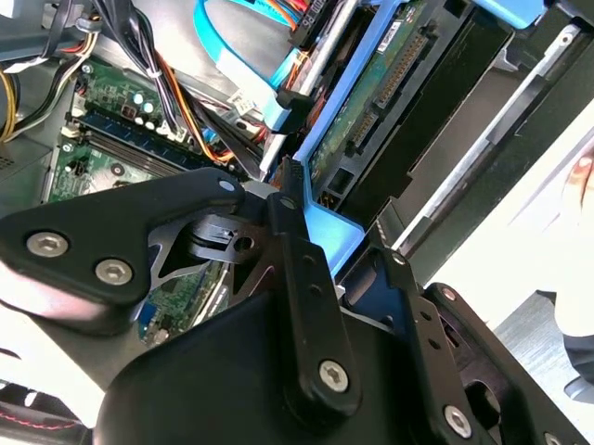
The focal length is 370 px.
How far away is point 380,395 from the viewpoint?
0.236 feet

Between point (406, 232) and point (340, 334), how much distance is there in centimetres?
12.5

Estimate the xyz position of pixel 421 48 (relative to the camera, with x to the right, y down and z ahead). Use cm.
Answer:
(4.2, -5.8, 12.3)

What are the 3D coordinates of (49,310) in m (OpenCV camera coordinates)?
(-0.042, 0.015, 0.061)

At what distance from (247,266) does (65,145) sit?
0.923ft

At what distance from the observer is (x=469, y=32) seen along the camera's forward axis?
118mm

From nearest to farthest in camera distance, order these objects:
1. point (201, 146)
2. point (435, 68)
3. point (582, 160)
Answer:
1. point (435, 68)
2. point (201, 146)
3. point (582, 160)

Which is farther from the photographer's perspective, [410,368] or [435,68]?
[435,68]

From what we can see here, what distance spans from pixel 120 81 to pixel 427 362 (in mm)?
308

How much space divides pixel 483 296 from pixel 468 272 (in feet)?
0.15

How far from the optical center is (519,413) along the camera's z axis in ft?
0.27

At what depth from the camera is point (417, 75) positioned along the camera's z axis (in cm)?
12.6

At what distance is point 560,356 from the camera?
1744 mm

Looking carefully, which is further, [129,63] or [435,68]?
[129,63]

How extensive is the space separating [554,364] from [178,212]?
2.25 meters

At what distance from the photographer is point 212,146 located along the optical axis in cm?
28.9

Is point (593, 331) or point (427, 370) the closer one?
point (427, 370)

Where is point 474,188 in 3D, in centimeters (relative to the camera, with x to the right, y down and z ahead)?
(8.2, -1.5, 16.8)

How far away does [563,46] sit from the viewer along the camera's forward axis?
145 millimetres

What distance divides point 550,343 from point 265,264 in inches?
81.51

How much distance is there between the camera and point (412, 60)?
125 mm

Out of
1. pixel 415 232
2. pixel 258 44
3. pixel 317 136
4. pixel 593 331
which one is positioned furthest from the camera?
pixel 593 331

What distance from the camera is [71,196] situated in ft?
1.12
